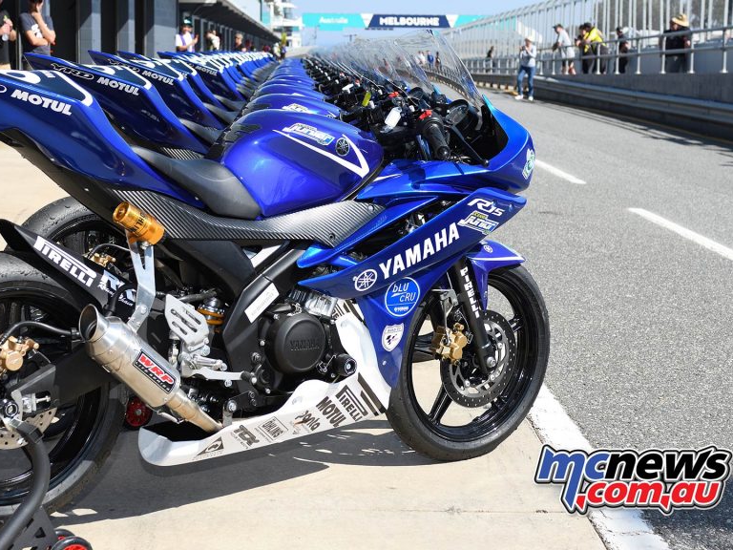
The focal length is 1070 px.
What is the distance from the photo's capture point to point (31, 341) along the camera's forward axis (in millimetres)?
3010

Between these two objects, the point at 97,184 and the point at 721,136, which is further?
the point at 721,136

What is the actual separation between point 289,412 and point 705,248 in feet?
19.2

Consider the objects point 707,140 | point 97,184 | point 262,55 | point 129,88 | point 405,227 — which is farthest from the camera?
point 262,55

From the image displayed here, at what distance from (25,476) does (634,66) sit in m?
26.2

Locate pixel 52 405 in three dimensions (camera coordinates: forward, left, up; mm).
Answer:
(3068, 910, -378)

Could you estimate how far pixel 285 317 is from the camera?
136 inches

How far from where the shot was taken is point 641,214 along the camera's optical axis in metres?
10.2

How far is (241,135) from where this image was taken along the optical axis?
3.64 meters

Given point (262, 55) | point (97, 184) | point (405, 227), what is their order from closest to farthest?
point (97, 184)
point (405, 227)
point (262, 55)

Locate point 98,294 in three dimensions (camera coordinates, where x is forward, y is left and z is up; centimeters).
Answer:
(313, 79, -6)

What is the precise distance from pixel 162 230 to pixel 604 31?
29.4m

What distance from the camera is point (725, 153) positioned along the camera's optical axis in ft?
53.7

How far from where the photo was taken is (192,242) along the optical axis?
129 inches

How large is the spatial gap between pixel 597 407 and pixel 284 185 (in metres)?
1.98

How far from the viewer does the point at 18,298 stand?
3.04 meters

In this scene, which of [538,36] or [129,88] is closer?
[129,88]

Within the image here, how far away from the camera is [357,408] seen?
3.70 meters

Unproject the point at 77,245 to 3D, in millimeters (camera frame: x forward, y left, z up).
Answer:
(4320, 1179, 119)

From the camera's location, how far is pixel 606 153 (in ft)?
52.3

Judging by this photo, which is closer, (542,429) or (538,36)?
(542,429)

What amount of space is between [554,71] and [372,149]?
3361 centimetres

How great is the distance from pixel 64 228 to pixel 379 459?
1541 mm
